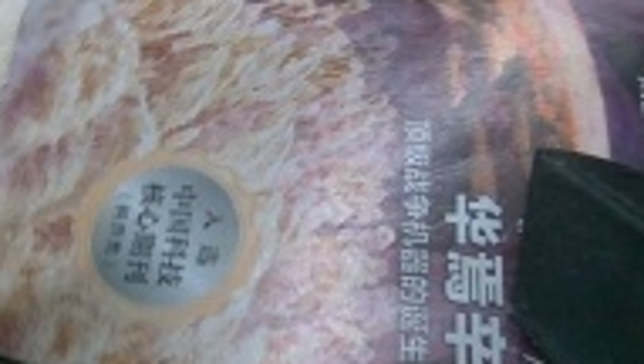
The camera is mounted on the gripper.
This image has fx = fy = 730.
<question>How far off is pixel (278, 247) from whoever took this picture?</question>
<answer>It's about 100mm away.</answer>
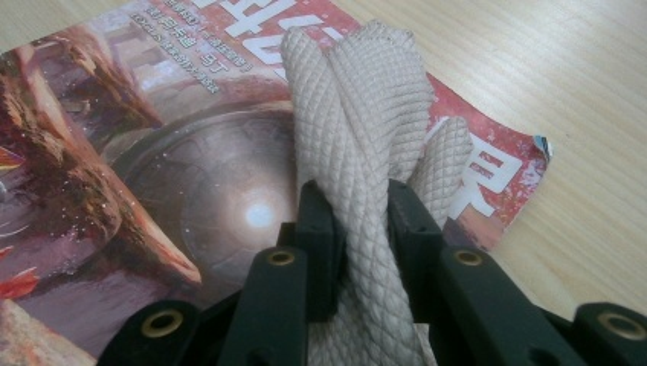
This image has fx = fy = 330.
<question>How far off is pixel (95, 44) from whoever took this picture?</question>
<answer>It's about 140mm away.</answer>
